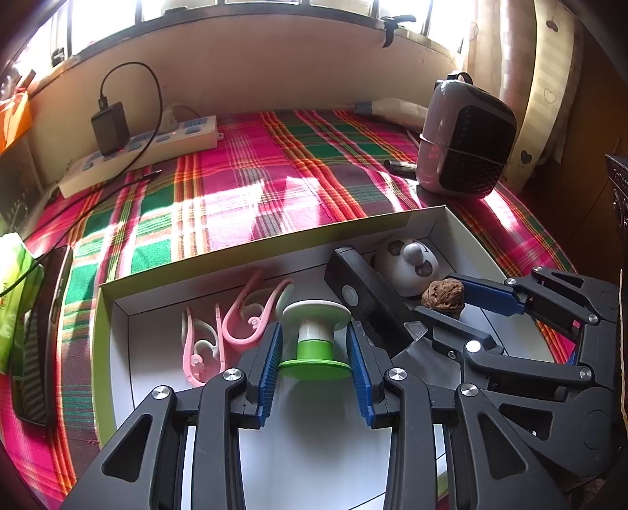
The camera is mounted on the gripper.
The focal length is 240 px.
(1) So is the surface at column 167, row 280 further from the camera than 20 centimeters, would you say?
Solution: no
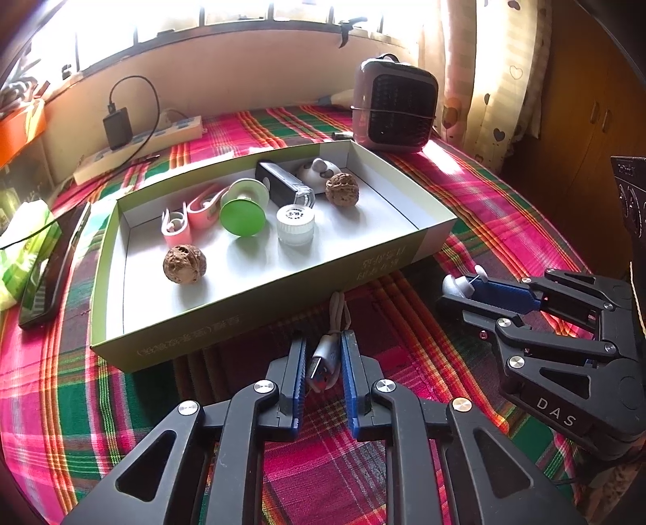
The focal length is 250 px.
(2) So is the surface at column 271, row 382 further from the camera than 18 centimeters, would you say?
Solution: no
